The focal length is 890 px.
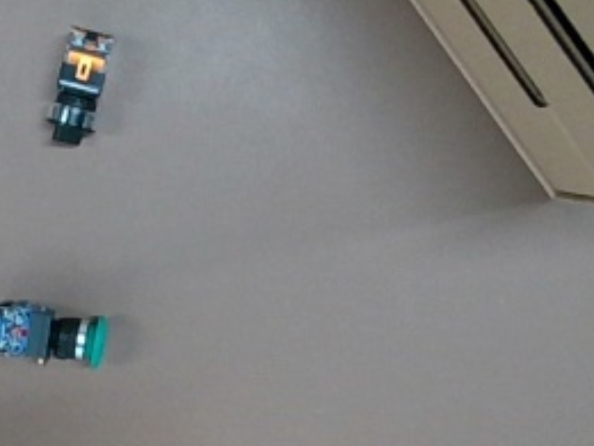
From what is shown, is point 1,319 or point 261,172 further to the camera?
point 261,172

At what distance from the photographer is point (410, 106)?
2.140 ft

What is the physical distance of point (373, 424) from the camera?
2.201ft

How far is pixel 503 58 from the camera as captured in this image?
585 mm

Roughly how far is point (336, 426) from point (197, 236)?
177mm

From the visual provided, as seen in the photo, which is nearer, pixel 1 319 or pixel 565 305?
pixel 1 319

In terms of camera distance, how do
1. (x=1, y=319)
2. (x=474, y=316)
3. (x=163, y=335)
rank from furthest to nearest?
(x=474, y=316), (x=163, y=335), (x=1, y=319)

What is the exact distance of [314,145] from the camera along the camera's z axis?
643 mm

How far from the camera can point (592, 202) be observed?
62.1 cm

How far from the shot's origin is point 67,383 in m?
0.626

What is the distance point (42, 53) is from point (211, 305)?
214 millimetres

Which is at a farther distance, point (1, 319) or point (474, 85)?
point (474, 85)

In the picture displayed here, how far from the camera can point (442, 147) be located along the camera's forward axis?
65.9cm

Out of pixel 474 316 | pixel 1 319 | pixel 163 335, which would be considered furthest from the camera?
pixel 474 316

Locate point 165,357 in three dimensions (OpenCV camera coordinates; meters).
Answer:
(-0.096, 0.098, 0.638)

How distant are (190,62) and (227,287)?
0.160m

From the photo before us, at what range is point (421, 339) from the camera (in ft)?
2.201

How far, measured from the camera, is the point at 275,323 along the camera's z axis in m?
0.650

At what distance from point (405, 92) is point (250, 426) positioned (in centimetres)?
26.4

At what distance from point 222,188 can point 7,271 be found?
16.5 cm

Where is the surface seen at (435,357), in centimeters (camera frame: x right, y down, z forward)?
(9.9, 10.0, 67.4)

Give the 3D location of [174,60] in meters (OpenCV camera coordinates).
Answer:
(-0.086, -0.113, 0.619)

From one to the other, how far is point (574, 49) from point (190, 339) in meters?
0.312
